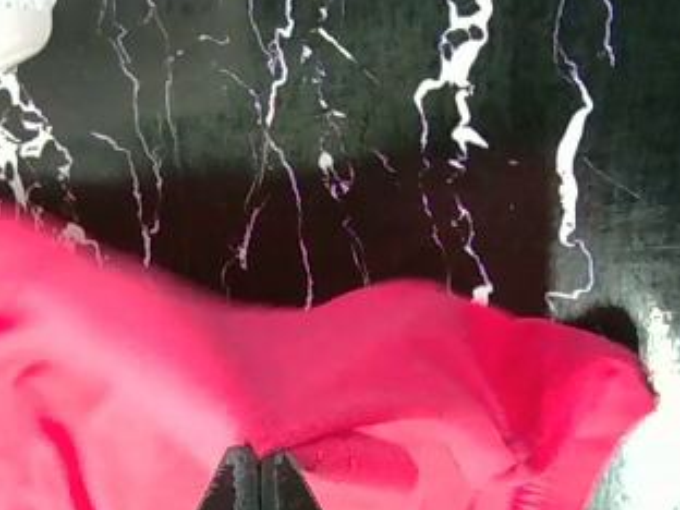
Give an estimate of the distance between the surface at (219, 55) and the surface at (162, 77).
29 mm
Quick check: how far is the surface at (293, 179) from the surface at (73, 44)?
118 mm
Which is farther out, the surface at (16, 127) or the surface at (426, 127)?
The surface at (16, 127)
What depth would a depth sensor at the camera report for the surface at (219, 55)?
354 mm
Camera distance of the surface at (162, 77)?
365 mm
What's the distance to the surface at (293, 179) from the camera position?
354 mm
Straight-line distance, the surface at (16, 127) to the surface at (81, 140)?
37 mm
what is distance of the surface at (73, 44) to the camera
377 mm
